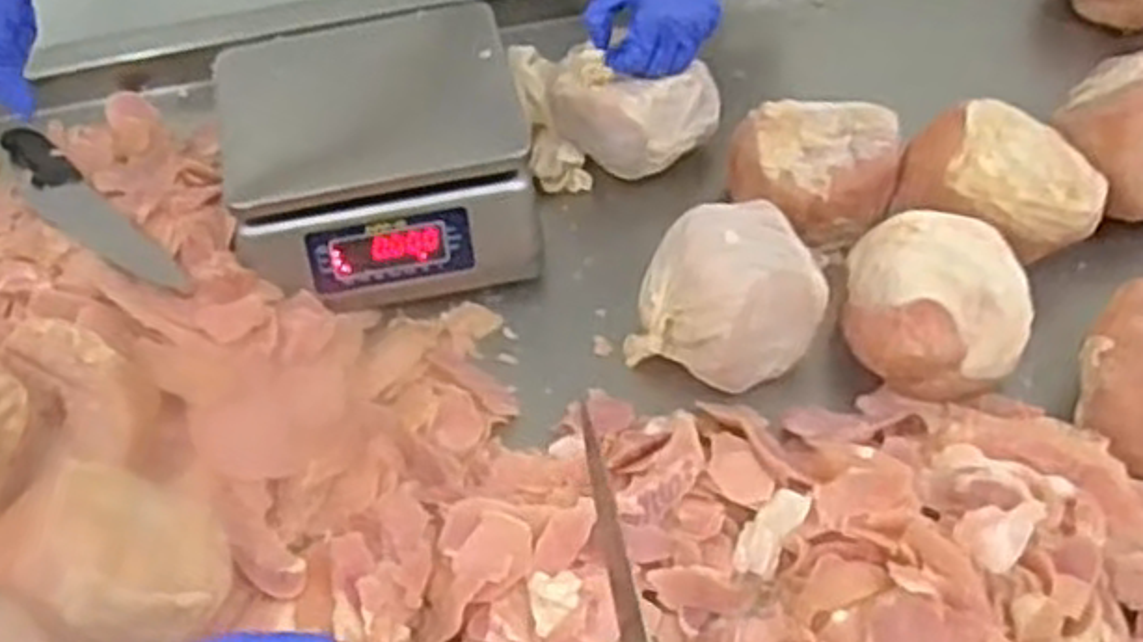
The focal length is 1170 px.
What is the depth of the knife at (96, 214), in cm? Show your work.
Opposite edges: (3, 131), (166, 288)
True size across the line of sight ≈ 18.3 cm
Size in pixels = √((166 − 3)² + (288 − 131)²) = 226 px
Depth = focal length × true size ÷ size in pixels = 1170 × 18.3 ÷ 226 = 94.7 cm
